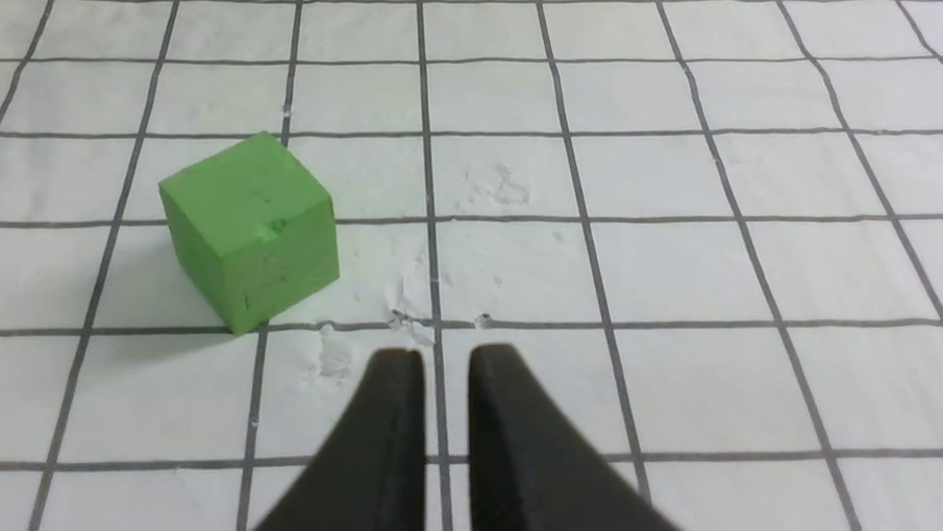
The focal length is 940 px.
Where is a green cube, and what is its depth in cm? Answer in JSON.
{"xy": [248, 209], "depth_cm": 24.5}
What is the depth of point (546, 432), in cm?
9.4
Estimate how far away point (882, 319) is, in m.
0.265
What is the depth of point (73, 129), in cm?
32.0
